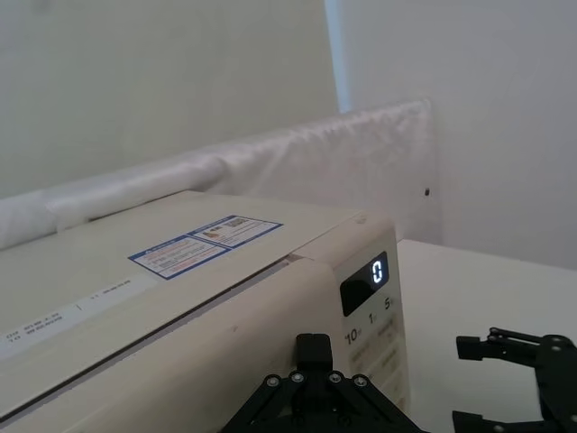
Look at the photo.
<question>Distance of the spot at (381,345) from the lens?</question>
<answer>25.1 cm</answer>
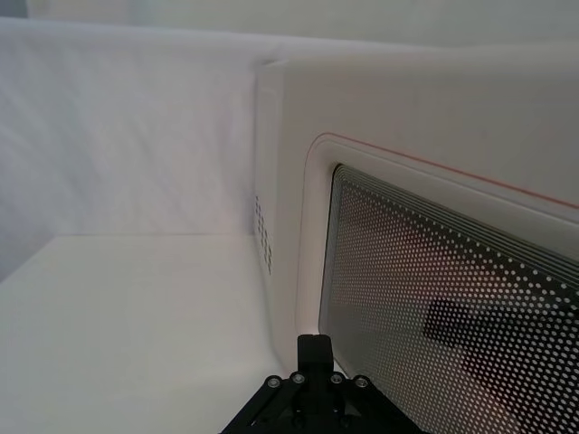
<question>Distance of the spot at (190,268) from the lens?</question>
<answer>46.4 cm</answer>
